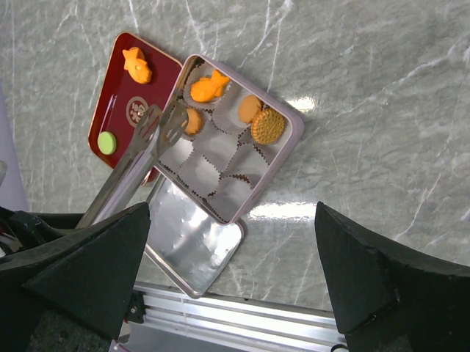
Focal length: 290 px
[request] To put the round orange cookie located at [268, 125] on the opposite side of the white pleated paper cup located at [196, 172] in the camera's view, should it be moved left or right?
[reply] Left.
[request] If the white pleated paper cup drifted to the left in the image and the round orange cookie located at [268, 125] didn't move, would the two get closer horizontally?
[reply] No.
